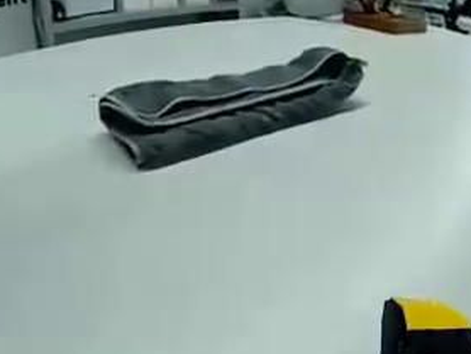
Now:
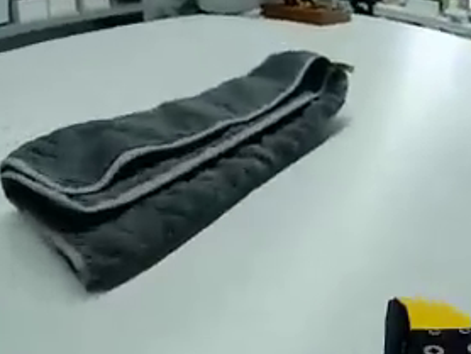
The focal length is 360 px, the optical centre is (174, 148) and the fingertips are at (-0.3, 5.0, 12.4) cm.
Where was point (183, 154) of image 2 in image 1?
[213, 104]
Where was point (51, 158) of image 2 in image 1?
[133, 96]
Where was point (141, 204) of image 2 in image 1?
[179, 127]
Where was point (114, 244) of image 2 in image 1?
[159, 144]
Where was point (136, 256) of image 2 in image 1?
[170, 154]
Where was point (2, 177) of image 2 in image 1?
[100, 105]
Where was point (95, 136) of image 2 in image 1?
[161, 88]
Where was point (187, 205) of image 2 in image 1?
[207, 133]
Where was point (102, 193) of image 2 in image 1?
[159, 118]
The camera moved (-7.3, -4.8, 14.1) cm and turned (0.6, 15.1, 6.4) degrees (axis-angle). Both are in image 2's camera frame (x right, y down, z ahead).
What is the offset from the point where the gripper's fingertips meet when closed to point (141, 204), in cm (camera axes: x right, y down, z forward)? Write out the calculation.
In image 1: (179, 127)
Lens distortion: small
With the camera's turn undone = (179, 127) rotated by (-0.6, -15.1, -6.4) degrees = (80, 135)
Shift in y = 135 − 204 = -69 px
Pixels from centre = 135 − 148 = -13 px
Depth = (focal length × move down − pixels from centre × move ahead) ÷ shift = (360 × (-4.8) − (-13) × 14.1) ÷ (-69) = (-1728 − (-183.3)) ÷ (-69) = -1544.7 ÷ (-69) = 22.4 cm
Right of the camera = (x − centre x) × depth ÷ focal length = (141 − 174) × 22.4 ÷ 360 = -2.1 cm
Down from the camera = (y − centre y) × depth ÷ focal length = (204 − 148) × 22.4 ÷ 360 = 3.5 cm
Offset = (right, down, depth) − fingertips = (-2.1, 3.5, 22.4) − (-0.3, 5.0, 12.4) = (-1.8, -1.5, 10.0) cm
Between the fingers? no
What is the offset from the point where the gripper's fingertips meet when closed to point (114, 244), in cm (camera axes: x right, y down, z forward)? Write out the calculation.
In image 1: (159, 144)
Lens distortion: small
With the camera's turn undone = (159, 144) rotated by (-0.6, -15.1, -6.4) degrees = (61, 155)
Shift in y = 155 − 244 = -89 px
Pixels from centre = 155 − 148 = 7 px
Depth = (focal length × move down − pixels from centre × move ahead) ÷ shift = (360 × (-4.8) − 7 × 14.1) ÷ (-89) = (-1728 − 98.7) ÷ (-89) = -1826.7 ÷ (-89) = 20.5 cm
Right of the camera ≈ -3.6 cm
Down from the camera ≈ 5.7 cm
Offset = (right, down, depth) − fingertips = (-3.6, 5.7, 20.5) − (-0.3, 5.0, 12.4) = (-3.3, 0.7, 8.1) cm
Between the fingers? no
